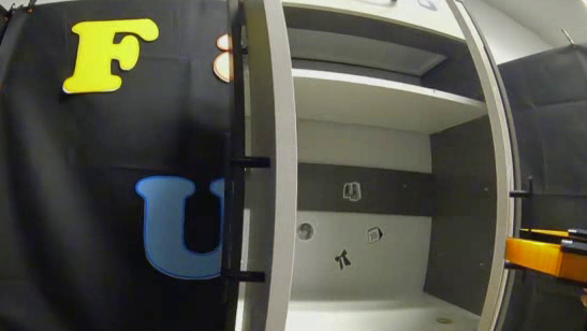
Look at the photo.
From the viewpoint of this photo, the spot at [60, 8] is 85.8 cm away.
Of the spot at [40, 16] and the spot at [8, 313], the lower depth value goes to the spot at [8, 313].
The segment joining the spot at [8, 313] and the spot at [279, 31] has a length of 95.8 cm.
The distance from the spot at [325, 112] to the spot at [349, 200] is 23.1 cm.
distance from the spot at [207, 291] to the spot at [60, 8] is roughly 114.8 cm
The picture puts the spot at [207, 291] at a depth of 86.7 cm.
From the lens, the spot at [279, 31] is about 25.7 cm away.
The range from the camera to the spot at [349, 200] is 80.5 cm.
